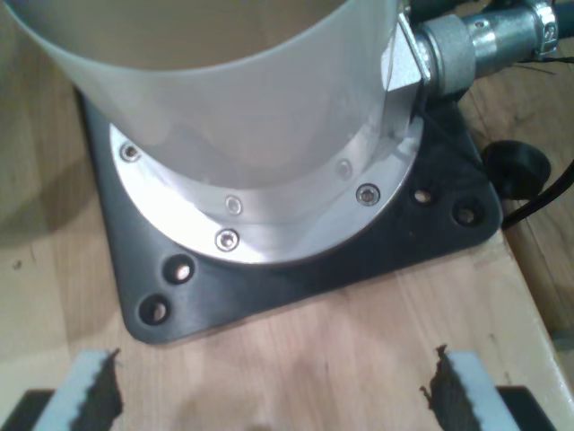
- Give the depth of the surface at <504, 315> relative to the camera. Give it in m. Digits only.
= 0.198
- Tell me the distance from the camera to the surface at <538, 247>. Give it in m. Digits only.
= 0.915
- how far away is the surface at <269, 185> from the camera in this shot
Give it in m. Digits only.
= 0.171
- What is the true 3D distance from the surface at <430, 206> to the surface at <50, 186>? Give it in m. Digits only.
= 0.155
